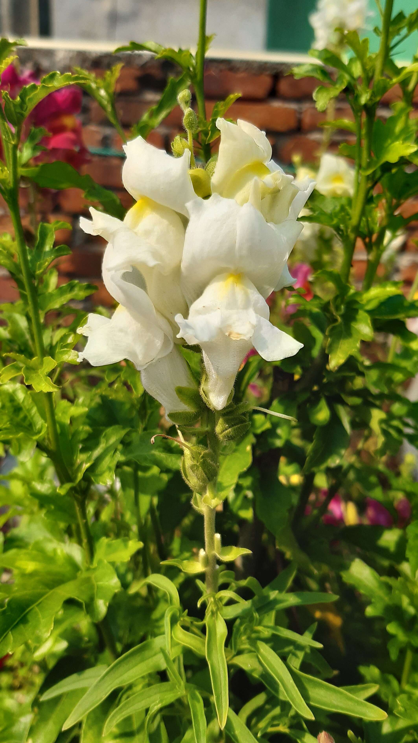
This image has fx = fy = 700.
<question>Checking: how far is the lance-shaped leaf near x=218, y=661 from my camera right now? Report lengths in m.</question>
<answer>0.195 meters</answer>
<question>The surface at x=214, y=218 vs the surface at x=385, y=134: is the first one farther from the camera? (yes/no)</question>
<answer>No</answer>
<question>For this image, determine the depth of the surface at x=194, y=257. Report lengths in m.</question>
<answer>0.159 meters</answer>
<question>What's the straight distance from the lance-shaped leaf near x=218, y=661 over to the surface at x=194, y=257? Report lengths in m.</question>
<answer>0.113 meters</answer>
